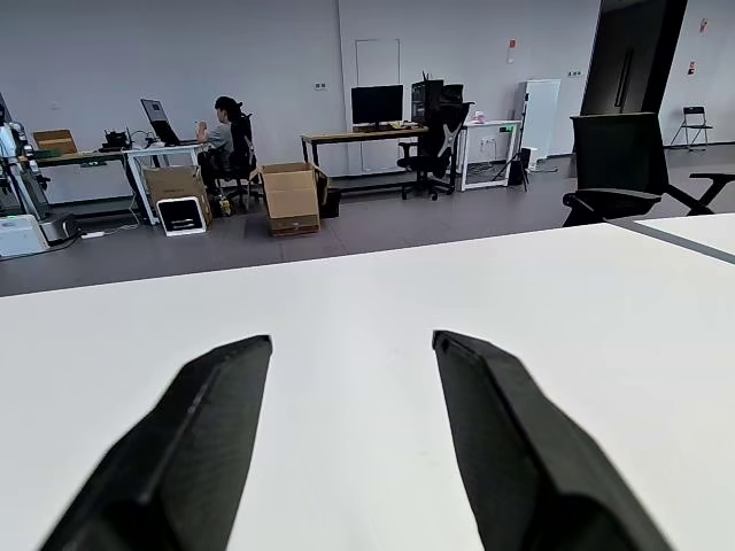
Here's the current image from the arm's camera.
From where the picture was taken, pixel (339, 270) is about 17.7 in away.
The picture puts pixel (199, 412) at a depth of 2.4 in.
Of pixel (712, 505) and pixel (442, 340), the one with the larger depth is pixel (712, 505).
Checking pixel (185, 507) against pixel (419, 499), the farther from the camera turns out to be pixel (419, 499).
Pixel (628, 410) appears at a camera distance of 9.0 in.
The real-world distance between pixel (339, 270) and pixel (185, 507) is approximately 15.8 in.
